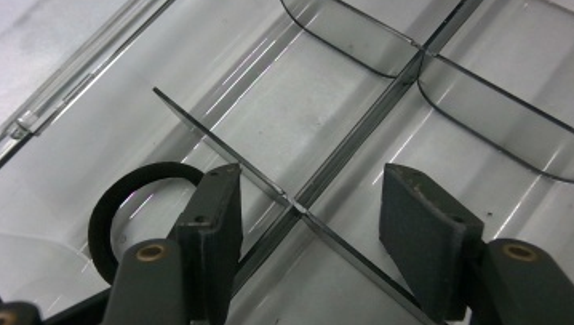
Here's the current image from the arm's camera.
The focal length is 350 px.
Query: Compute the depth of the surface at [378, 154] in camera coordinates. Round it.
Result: 12 cm.
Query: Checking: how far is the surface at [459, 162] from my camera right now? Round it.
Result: 11 cm.
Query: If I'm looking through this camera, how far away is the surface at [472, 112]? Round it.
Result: 12 cm.
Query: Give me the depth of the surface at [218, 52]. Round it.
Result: 14 cm.
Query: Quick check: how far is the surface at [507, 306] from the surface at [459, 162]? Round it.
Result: 7 cm.
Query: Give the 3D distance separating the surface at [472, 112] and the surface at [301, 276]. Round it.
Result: 8 cm.
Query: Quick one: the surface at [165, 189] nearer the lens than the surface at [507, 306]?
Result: No.
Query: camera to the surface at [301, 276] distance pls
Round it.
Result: 11 cm.
